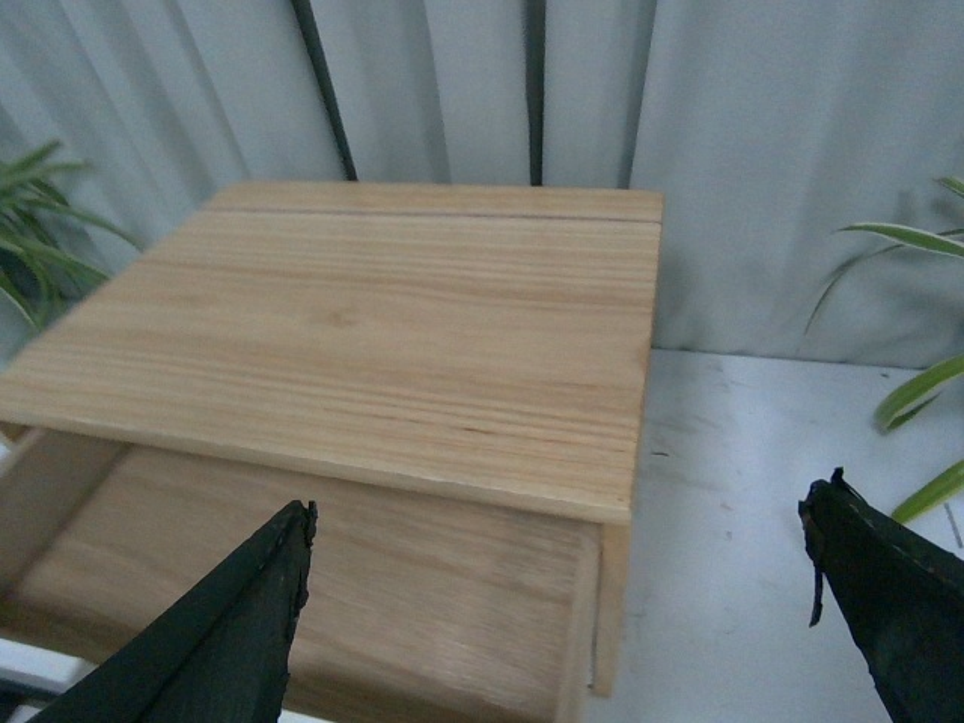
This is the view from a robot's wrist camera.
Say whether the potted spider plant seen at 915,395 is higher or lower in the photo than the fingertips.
In the photo, the potted spider plant seen at 915,395 appears higher than the fingertips.
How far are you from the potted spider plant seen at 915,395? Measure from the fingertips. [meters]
Right now, the potted spider plant seen at 915,395 is 0.417 m from the gripper tips.
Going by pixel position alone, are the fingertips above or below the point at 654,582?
The fingertips appear above the point at 654,582 in the picture.
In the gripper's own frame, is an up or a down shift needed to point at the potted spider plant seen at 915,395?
In the tool frame, pointing straight at the potted spider plant seen at 915,395 requires the gripper to move down.
